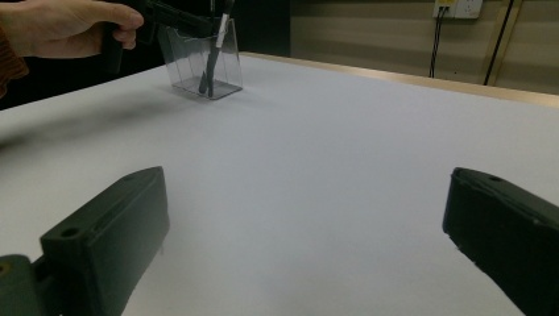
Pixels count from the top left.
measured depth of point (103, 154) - 0.31 metres
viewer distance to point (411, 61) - 1.37 metres
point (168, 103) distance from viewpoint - 0.42 metres
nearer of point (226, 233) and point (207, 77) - point (226, 233)
